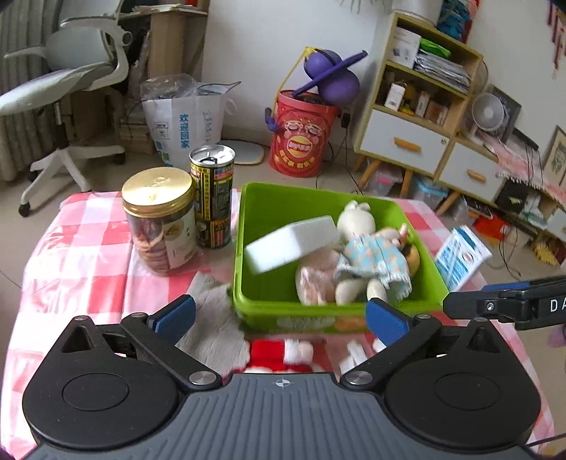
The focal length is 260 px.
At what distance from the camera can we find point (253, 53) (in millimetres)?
1022

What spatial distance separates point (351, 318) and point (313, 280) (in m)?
0.06

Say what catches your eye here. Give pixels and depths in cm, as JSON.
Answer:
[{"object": "checked desk", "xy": [85, 244], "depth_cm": 31.1}, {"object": "tall can", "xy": [212, 196], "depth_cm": 29.8}, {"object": "rabbit doll", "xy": [364, 255], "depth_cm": 27.4}, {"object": "green bin", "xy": [262, 205], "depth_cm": 38.8}, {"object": "gold-lidded jar", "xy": [161, 219], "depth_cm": 25.3}, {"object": "white sponge block", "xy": [292, 242], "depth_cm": 24.3}]

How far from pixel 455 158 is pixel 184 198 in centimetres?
111.9

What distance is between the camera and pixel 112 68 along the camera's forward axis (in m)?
0.70

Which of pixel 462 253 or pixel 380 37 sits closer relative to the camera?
pixel 462 253

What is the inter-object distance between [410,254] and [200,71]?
1340 mm

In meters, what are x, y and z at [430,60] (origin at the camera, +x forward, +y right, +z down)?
(0.691, 0.544, -0.656)

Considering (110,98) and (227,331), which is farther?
(110,98)

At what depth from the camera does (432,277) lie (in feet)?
0.99

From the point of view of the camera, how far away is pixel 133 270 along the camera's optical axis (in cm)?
30.1

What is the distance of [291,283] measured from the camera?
1.082 ft

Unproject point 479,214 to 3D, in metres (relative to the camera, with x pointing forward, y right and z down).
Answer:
(1.090, 1.022, -0.127)

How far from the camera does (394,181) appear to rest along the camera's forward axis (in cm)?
111.6

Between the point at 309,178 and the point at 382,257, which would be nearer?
the point at 382,257

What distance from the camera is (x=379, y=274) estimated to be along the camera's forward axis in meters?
0.26

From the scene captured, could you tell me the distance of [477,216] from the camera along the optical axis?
3.637ft

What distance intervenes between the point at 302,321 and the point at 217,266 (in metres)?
0.14
